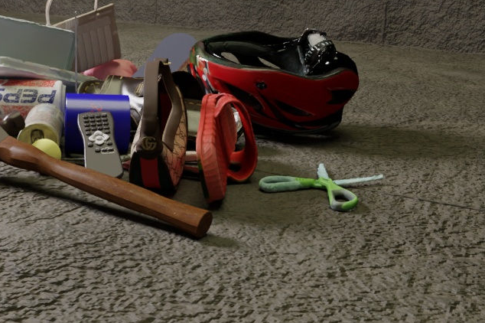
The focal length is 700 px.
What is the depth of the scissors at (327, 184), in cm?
84.1
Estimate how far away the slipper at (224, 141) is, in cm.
84.2
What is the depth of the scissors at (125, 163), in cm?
89.0
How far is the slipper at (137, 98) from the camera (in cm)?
102.6
